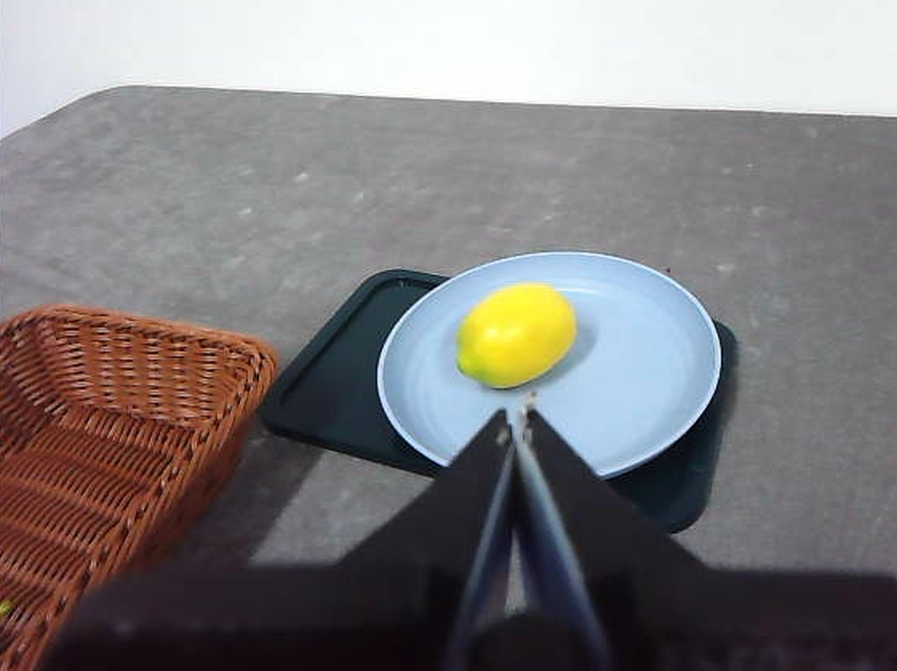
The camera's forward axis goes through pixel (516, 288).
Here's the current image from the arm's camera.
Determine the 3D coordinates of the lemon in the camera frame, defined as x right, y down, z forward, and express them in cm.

(0.0, 2.6, 40.0)

